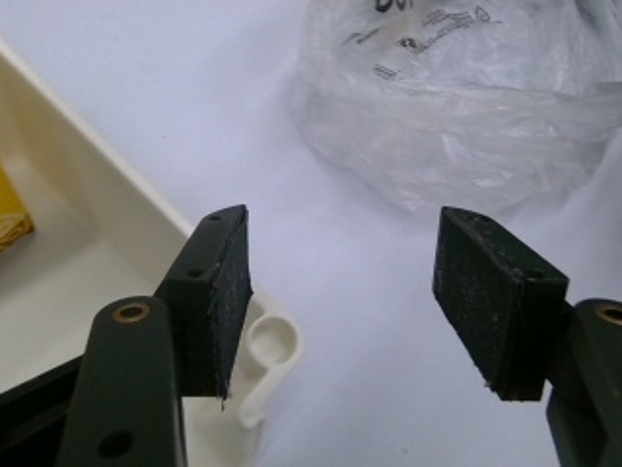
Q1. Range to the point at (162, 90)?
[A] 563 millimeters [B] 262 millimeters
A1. B

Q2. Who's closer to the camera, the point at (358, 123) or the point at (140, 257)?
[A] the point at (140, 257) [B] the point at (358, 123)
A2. A

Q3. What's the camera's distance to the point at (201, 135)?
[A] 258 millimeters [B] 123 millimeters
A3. A

